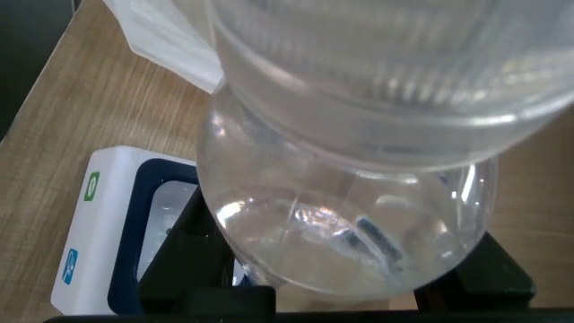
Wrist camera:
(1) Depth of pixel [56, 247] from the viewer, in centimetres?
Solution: ~18 centimetres.
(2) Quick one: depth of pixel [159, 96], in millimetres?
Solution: ~229 millimetres.
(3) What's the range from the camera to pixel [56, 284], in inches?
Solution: ~7 inches.
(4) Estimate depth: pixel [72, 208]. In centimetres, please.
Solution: ~19 centimetres.
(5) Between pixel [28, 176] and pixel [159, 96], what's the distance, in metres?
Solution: ~0.10 metres.
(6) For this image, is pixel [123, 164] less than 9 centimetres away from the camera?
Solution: No.
